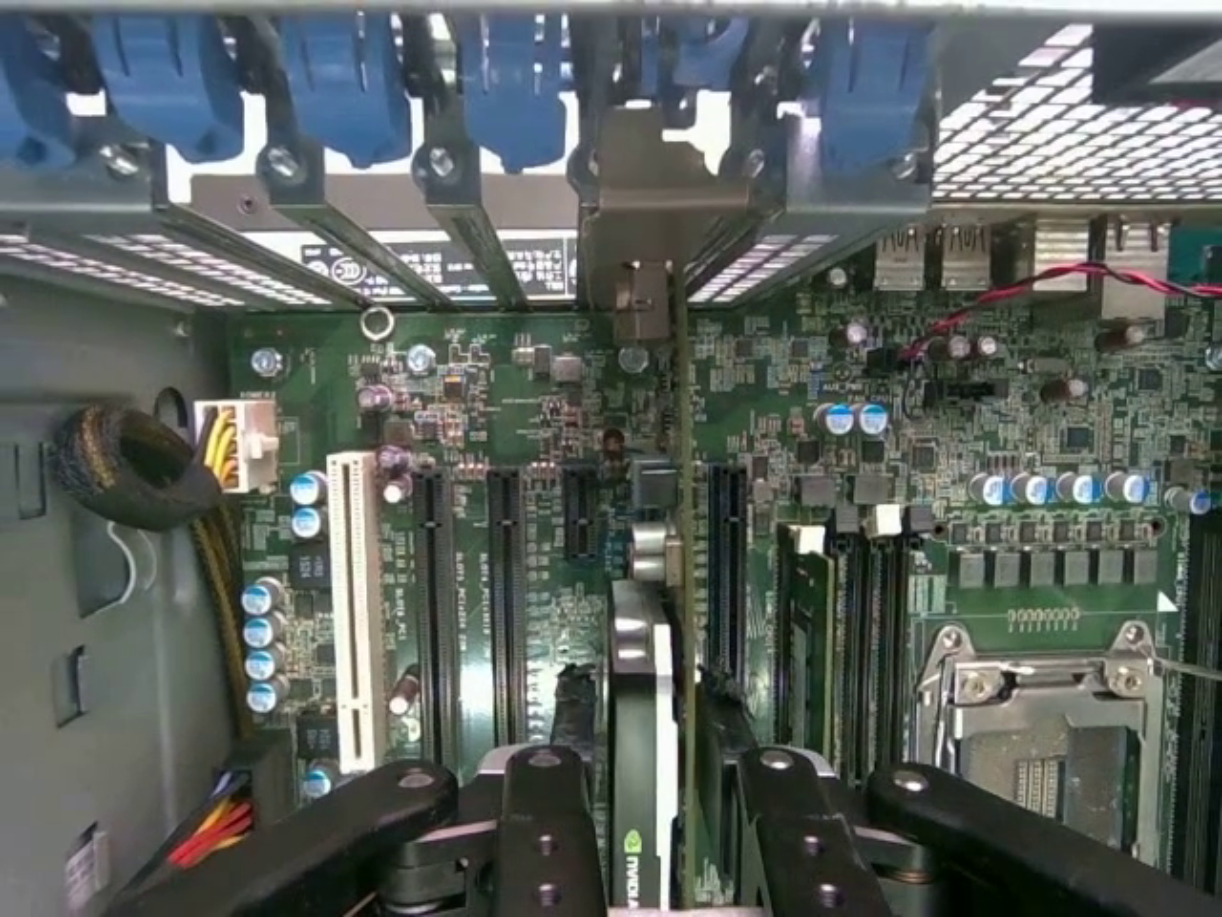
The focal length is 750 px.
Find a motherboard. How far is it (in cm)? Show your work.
Location: (940, 543)
Edges: (243, 507), (1187, 583)
Span in the image = sqrt((1187 - 243)^2 + (583 - 507)^2) = 947 px
True span: about 27.4 cm
Depth = focal length * true span / span in the image = 750 * 27.4 / 947 = 21.7 cm
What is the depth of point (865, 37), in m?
0.084
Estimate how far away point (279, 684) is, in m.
0.207
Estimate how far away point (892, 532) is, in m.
0.198
